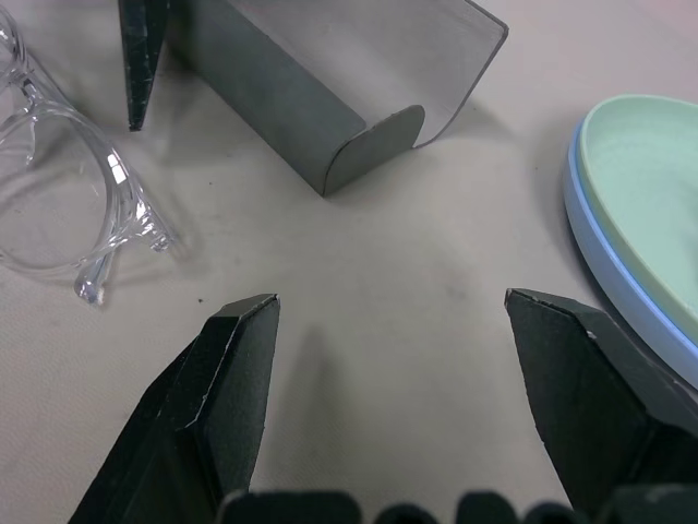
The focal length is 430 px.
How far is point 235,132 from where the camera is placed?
167 mm

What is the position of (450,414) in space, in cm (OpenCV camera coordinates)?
(3.1, 4.5, 12.5)

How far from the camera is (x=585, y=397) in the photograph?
0.071 m

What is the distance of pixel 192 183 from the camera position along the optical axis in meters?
0.149

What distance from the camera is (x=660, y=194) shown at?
0.682 feet

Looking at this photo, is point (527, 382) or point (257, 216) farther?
point (257, 216)

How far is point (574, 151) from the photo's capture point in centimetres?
17.3

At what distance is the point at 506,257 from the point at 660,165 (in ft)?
0.401

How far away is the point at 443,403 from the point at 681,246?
148 millimetres

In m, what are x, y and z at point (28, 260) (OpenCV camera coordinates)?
(-0.090, 0.000, 0.121)

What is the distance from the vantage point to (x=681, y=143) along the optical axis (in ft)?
0.720

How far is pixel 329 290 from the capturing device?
0.454 feet

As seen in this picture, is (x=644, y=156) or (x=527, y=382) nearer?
(x=527, y=382)

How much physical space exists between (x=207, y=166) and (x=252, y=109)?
0.085 feet

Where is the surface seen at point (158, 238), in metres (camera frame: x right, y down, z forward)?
(-0.058, -0.007, 0.135)

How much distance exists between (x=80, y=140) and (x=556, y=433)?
0.165 metres

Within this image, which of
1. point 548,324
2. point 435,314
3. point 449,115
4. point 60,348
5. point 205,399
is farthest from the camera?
point 449,115

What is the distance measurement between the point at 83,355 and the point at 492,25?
0.174 meters

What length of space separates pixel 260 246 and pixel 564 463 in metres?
0.102

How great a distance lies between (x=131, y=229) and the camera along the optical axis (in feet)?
0.439

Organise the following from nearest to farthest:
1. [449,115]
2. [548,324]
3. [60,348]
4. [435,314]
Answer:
[548,324], [60,348], [435,314], [449,115]

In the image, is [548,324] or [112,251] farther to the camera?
[112,251]

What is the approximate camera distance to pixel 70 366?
109 mm
